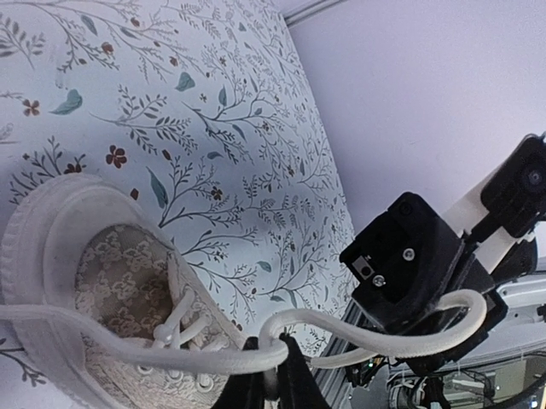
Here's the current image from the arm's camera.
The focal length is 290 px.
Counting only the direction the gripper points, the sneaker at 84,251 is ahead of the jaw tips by 1.8cm.
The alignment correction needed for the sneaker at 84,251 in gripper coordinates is 7.5cm to the left and 2.6cm up.
